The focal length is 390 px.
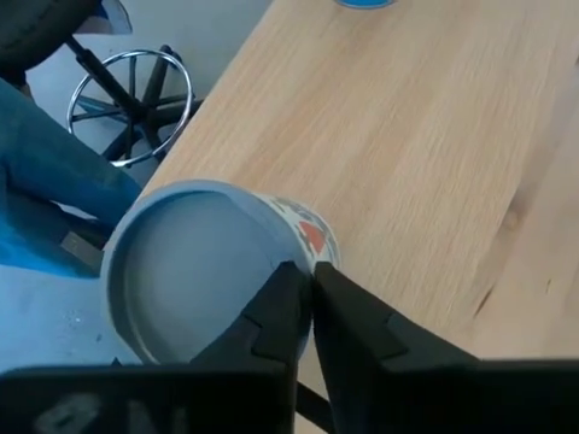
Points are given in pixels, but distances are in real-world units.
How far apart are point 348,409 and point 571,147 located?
0.374 metres

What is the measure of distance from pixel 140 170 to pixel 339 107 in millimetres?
1218

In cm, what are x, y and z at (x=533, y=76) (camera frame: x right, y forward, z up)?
(13.4, 21.8, 7.8)

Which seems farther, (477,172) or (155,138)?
(155,138)

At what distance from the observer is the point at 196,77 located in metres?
1.496

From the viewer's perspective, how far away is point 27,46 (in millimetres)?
732

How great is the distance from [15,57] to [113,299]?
0.848m

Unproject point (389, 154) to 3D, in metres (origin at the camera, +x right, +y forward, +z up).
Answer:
(0.055, 0.218, 0.035)

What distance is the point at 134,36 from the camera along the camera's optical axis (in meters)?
1.638

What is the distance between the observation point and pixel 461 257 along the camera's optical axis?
194 millimetres

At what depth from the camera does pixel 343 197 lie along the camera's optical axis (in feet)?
0.704

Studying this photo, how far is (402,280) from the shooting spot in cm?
19.6

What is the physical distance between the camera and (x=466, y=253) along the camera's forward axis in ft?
0.639

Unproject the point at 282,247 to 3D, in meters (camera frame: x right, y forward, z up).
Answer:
(-0.002, 0.110, -0.009)

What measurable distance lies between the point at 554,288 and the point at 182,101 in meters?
1.292

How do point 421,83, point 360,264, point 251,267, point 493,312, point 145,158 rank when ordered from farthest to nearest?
1. point 145,158
2. point 493,312
3. point 421,83
4. point 360,264
5. point 251,267

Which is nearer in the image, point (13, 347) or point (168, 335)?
point (168, 335)

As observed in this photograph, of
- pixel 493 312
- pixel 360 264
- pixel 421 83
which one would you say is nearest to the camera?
pixel 360 264

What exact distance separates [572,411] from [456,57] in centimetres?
23.6

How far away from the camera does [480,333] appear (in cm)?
31.6

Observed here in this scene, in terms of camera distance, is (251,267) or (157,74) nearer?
(251,267)

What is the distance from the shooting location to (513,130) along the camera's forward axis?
21.0 cm
